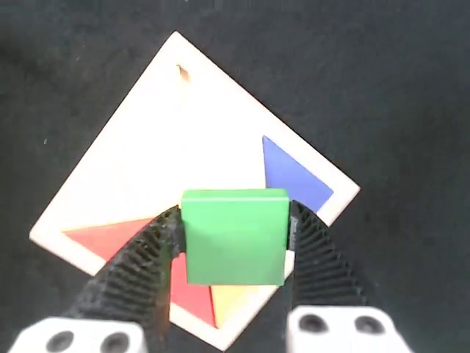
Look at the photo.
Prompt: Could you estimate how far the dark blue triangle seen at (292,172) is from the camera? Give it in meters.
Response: The dark blue triangle seen at (292,172) sits about 0.174 meters away.

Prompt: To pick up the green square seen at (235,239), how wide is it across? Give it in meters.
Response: 0.040 meters wide.

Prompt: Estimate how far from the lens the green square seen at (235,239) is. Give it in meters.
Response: The depth is 0.128 meters.

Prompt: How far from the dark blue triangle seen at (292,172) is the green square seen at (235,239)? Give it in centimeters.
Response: Around 6.1 centimeters.

